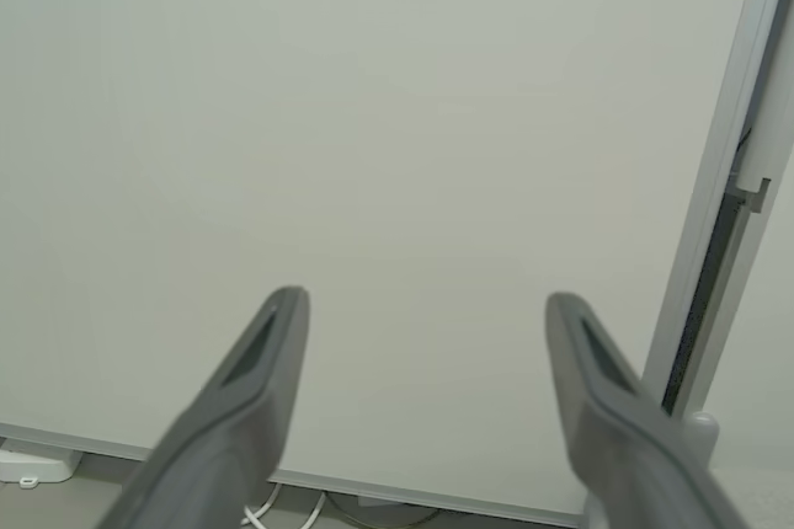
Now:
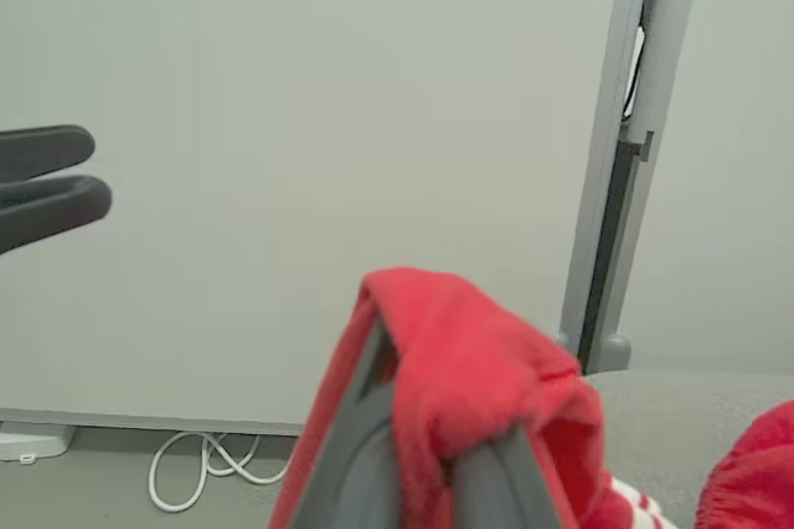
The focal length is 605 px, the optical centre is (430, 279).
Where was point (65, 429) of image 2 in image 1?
[72, 455]
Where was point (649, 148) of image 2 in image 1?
[763, 197]
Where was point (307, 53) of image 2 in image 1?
[377, 61]
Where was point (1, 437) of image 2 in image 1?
[3, 455]
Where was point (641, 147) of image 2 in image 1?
[753, 195]
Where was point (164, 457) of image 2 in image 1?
hidden
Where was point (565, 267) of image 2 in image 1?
[648, 327]
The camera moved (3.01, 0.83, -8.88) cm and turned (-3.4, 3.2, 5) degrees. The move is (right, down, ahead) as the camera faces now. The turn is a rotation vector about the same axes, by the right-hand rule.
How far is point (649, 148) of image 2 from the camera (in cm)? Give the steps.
Same point in image 1: (763, 197)
Lens distortion: small
Without the rotation = (763, 197) rotated by (3.4, -3.2, -5) degrees = (714, 136)
Disparity in x = 714 - 649 = 65 px
Pixels from centre = 714 - 430 = 284 px
Depth = (focal length × move right - pixels from centre × move ahead) / disparity = (605 × 3.01 - 284 × (-8.88)) / 65 = (1821.05 - (-2521.92)) / 65 = 4342.97 / 65 = 66.8 cm
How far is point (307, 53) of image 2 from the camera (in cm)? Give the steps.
Same point in image 1: (377, 61)
Lens distortion: small
Without the rotation = (377, 61) rotated by (3.4, -3.2, -5) degrees = (320, 25)
Disparity in y = 25 - 53 = -28 px
Pixels from centre = 25 - 279 = -254 px
Depth = (focal length × move down - pixels from centre × move ahead) / disparity = (605 × 0.83 - (-254) × (-8.88)) / (-28) = (502.15 - 2255.52) / (-28) = -1753.37 / (-28) = 62.6 cm
